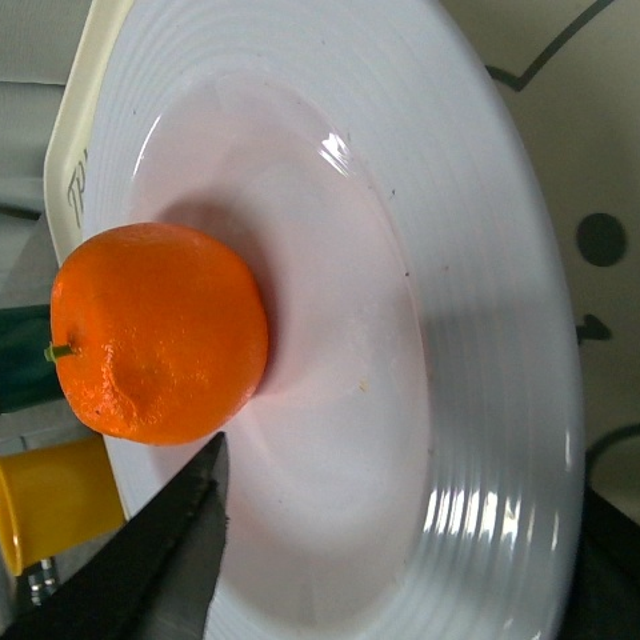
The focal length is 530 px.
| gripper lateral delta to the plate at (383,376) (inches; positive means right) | 0.4 |
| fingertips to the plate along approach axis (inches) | 1.6 |
